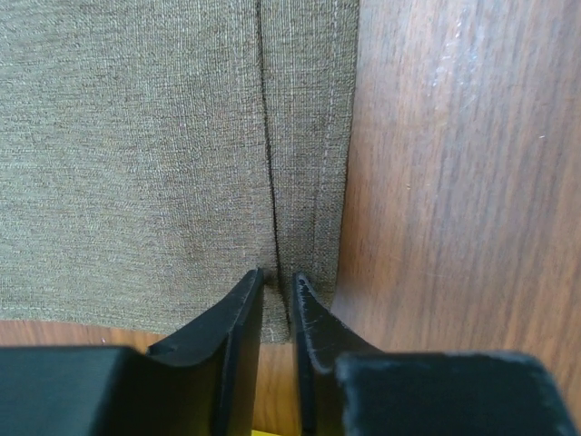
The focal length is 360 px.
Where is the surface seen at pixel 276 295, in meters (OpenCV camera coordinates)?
(-0.007, 0.026, 0.124)

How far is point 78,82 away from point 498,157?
0.163m

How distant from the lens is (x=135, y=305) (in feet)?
0.567

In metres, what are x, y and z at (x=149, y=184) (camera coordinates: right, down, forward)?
(-0.062, -0.015, 0.150)

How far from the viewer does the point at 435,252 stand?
0.137 meters

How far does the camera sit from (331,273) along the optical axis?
14.6cm

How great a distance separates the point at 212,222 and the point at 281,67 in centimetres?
6.8

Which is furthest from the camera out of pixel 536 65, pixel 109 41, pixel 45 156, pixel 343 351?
pixel 45 156

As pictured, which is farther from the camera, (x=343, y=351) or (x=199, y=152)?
(x=199, y=152)

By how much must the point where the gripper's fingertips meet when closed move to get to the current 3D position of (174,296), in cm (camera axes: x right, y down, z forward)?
(-4.9, 1.1, 1.8)

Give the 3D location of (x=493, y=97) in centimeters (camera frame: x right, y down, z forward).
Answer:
(6.6, -4.1, 11.7)

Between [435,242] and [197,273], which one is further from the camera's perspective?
[197,273]

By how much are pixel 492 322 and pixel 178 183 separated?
0.141 meters

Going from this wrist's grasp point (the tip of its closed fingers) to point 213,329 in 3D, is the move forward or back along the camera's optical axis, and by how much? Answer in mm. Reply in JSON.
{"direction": "back", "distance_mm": 63}

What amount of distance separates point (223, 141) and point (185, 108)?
0.063ft

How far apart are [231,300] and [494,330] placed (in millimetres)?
109

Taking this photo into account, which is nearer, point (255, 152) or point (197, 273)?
point (255, 152)

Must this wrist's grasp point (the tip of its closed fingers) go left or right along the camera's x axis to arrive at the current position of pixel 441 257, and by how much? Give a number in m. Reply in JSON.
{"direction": "right", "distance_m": 0.065}

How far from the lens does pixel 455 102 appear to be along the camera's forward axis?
0.119m

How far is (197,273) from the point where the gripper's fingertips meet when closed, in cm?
3.9

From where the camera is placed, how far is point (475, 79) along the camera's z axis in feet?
0.381

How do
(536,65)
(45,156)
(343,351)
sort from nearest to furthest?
(343,351) < (536,65) < (45,156)

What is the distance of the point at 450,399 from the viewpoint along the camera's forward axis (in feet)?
0.102

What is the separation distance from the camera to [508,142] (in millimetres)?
120

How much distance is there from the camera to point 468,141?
4.82 inches

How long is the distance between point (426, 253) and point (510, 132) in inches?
2.04

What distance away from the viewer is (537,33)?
10.9cm
